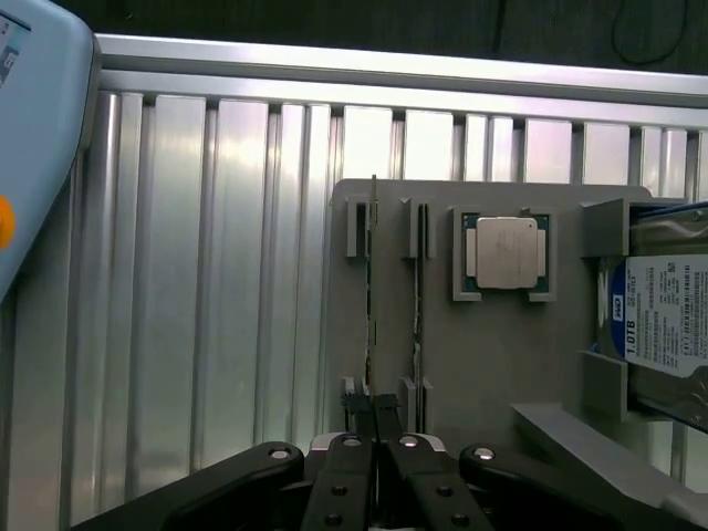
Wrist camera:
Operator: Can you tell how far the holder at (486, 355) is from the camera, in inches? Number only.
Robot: 10.8
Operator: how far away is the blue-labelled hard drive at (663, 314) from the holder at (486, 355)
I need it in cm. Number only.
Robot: 9.8
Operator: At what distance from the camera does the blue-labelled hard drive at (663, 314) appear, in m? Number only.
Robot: 0.218
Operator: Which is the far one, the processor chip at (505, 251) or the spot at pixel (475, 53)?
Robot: spot at pixel (475, 53)
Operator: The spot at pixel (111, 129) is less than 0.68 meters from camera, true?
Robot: yes
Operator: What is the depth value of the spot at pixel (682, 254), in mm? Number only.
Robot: 207
